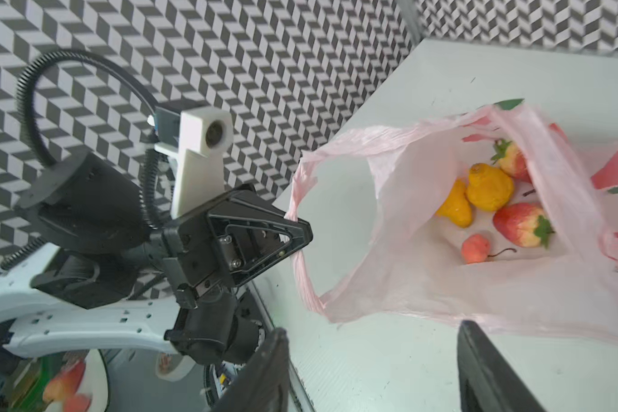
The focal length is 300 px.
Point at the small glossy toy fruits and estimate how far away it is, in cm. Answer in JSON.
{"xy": [487, 187], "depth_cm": 41.3}
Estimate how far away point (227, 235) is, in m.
0.247
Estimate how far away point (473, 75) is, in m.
0.616
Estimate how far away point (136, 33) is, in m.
0.523
